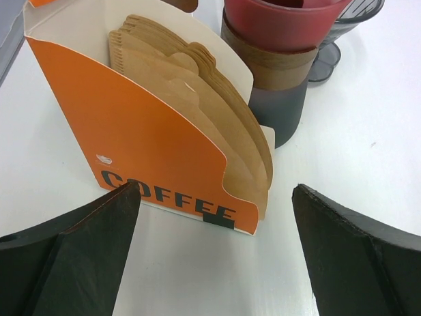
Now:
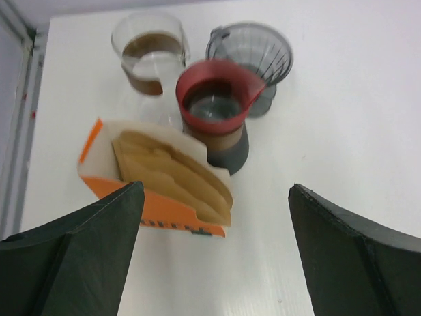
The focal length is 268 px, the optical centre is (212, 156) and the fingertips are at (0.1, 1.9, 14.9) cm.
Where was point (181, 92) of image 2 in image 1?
out of view
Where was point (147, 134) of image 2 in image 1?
[165, 26]
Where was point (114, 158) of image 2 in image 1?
[107, 52]
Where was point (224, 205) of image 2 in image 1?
[264, 175]
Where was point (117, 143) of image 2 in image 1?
[114, 35]
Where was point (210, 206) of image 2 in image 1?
[246, 165]
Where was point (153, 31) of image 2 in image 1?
out of view
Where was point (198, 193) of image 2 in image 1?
[232, 139]
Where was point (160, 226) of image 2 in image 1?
[161, 201]
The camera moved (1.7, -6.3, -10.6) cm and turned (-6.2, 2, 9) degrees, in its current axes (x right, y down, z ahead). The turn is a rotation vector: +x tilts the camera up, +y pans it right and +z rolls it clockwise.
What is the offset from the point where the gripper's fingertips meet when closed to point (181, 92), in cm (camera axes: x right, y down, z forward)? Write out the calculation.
In image 1: out of view, so can't triangulate
Depth by eye ≈ 26.0 cm
Right of the camera = (x - centre x) × depth / focal length = (181 - 212) × 26.0 / 268 = -3.0 cm
Down from the camera = (y - centre y) × depth / focal length = (92 - 156) × 26.0 / 268 = -6.2 cm
Offset = (right, down, depth) - fingertips = (-3.0, -6.2, 26.0) - (0.1, 1.9, 14.9) = (-3.1, -8.1, 11.1) cm
Between the fingers? no
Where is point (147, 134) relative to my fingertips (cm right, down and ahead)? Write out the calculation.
In image 1: (165, 26)
Lens distortion: small
Without the rotation = (165, 26) rotated by (6.2, -2, -9) degrees = (129, -3)
Disparity in y = -3 - 134 = -137 px
Pixels from centre = -3 - 156 = -159 px
Depth = (focal length × move down - pixels from centre × move ahead) / disparity = (268 × (-6.3) - (-159) × (-10.6)) / (-137) = (-1688.4 - 1685.4) / (-137) = -3373.8 / (-137) = 24.6 cm
Right of the camera = (x - centre x) × depth / focal length = (147 - 212) × 24.6 / 268 = -6.0 cm
Down from the camera = (y - centre y) × depth / focal length = (134 - 156) × 24.6 / 268 = -2.0 cm
Offset = (right, down, depth) - fingertips = (-6.0, -2.0, 24.6) - (0.1, 1.9, 14.9) = (-6.1, -3.9, 9.7) cm
Between the fingers? no
